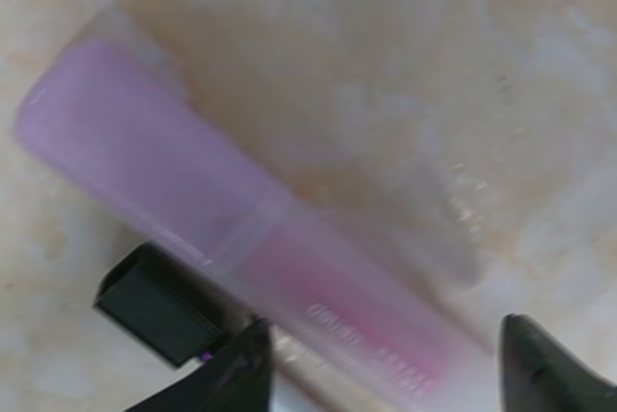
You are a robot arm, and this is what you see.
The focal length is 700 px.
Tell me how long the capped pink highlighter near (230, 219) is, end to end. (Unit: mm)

122 millimeters

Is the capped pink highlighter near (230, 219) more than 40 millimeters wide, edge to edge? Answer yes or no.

no

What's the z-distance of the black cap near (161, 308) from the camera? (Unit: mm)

138 millimeters

